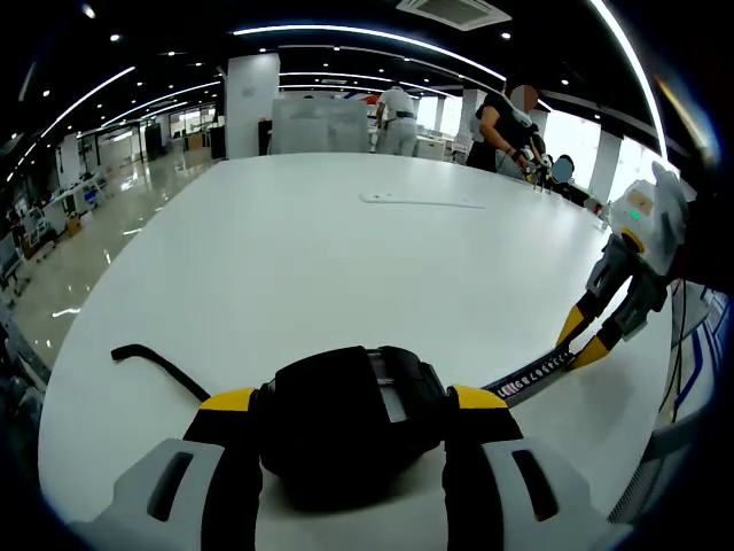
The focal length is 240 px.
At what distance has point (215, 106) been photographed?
11.417 ft

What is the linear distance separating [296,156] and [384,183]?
0.473 metres

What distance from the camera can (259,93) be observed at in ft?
11.153

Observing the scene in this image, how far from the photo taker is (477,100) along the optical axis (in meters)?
4.308

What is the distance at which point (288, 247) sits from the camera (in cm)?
30.1

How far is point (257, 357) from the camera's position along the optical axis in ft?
0.562

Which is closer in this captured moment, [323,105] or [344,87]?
[323,105]

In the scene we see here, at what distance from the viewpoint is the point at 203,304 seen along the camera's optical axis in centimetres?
20.6

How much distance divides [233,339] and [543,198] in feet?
4.447

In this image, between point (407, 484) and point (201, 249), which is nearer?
point (407, 484)

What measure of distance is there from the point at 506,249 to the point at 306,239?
1.075 ft

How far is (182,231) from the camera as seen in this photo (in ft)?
1.056

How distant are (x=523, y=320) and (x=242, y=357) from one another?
283 mm

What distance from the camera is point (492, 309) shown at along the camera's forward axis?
240 mm

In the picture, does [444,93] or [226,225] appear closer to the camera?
[226,225]

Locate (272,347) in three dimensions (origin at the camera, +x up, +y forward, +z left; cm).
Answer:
(-5.3, 18.1, 7.2)

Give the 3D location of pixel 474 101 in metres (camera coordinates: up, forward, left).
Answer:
(4.534, 4.394, -2.845)

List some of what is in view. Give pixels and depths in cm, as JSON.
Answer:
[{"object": "black tape measure case", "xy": [350, 406], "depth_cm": 7.0}]
